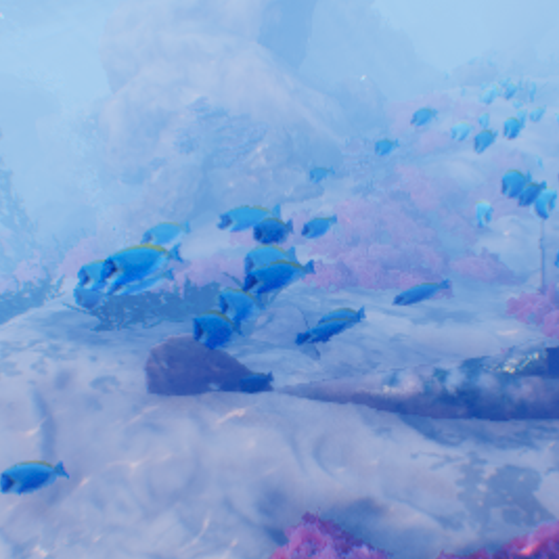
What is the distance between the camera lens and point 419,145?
880 inches

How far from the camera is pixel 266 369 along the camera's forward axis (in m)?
10.6

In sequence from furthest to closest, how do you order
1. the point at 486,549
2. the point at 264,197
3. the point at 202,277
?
the point at 264,197, the point at 202,277, the point at 486,549

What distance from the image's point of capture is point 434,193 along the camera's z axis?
1958 centimetres

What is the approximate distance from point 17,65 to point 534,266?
224ft

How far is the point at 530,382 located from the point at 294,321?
4.43 m

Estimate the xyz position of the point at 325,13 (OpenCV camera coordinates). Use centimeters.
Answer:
(241, -1279, 3355)

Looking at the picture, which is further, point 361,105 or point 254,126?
point 361,105

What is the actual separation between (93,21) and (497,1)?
106 feet

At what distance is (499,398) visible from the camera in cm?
922

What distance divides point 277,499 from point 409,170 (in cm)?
1350

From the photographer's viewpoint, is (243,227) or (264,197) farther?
(264,197)

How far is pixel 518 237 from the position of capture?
60.0 ft

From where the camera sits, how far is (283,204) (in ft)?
67.6

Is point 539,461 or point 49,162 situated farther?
point 49,162

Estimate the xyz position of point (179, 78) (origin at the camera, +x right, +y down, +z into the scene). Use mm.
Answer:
(-3621, -7408, 26111)

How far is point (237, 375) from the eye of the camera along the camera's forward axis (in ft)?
32.7

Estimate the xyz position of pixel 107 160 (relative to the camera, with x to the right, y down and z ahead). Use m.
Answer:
(-6.36, -4.40, 26.41)

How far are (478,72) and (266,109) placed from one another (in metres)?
11.8

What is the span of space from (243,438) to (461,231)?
11.3 meters

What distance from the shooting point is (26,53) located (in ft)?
210

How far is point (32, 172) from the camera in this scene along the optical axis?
40441 mm

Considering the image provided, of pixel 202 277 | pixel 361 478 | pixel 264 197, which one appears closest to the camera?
pixel 361 478
